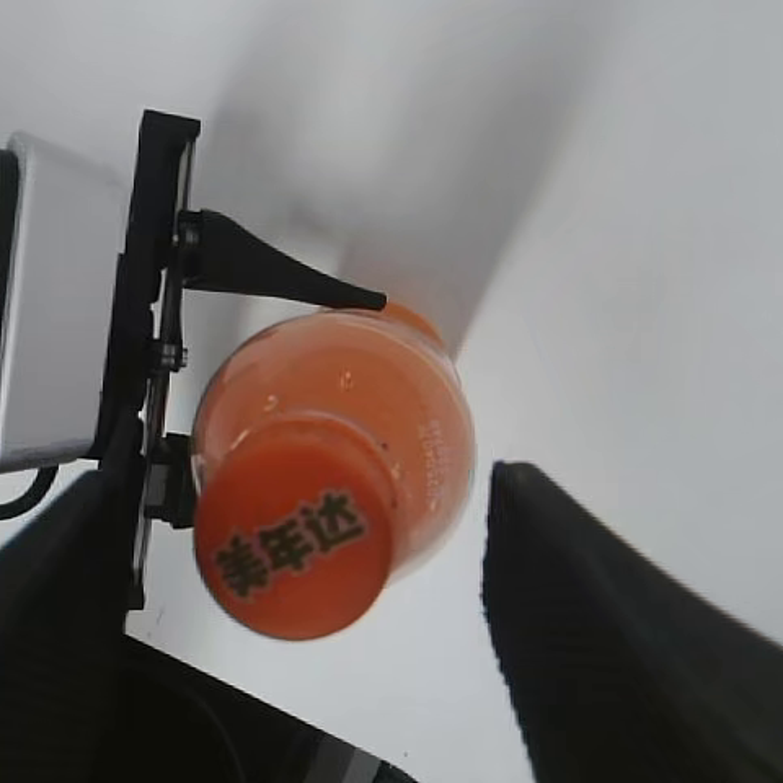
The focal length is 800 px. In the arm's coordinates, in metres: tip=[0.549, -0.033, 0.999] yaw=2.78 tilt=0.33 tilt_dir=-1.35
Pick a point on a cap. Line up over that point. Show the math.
Cap: pixel (294, 548)
Going straight down, the gripper lands at: (307, 529)
Error right in the image: about 0.000 m
Error up in the image: about 0.001 m
Image right, in the arm's axes = (cos(yaw), sin(yaw)) = (cos(2.78), sin(2.78)) = (-0.935, 0.354)
Image up, in the arm's axes = (-sin(yaw), cos(yaw)) = (-0.354, -0.935)
Move = error right * image right + error up * image up = 0.000 * (-0.935, 0.354) + 0.001 * (-0.354, -0.935) = (0.000, -0.001) m
Target = tip + move = (0.549, -0.033) + (0.000, -0.001) = (0.549, -0.034) m
Distance to move = sqrt(0.000^2 + (-0.001)^2) = 0.001 m
Lined up to begin with (within 0.02 m)? 0.001 < 0.02, so yes
